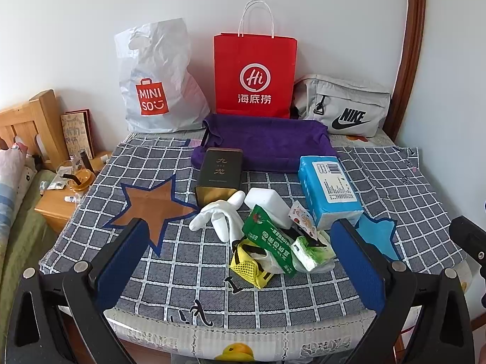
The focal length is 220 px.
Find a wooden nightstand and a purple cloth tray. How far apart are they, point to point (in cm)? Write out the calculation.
Wooden nightstand: at (62, 209), depth ≈ 54.1 cm
Purple cloth tray: at (272, 144), depth ≈ 57.9 cm
Difference in the image plane ≈ 72.5 cm
Depth difference = 57.9 - 54.1 = 3.8 cm
Total distance = √(difference in the image plane² + depth difference²) = √(72.5² + 3.8²) = 72.6 cm
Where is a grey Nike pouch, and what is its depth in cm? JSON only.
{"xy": [350, 108], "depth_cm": 60.4}
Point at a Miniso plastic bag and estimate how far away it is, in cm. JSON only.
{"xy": [164, 100], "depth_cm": 52.2}
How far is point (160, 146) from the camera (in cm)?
55.4
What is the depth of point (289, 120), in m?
0.64
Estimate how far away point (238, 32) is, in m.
0.59
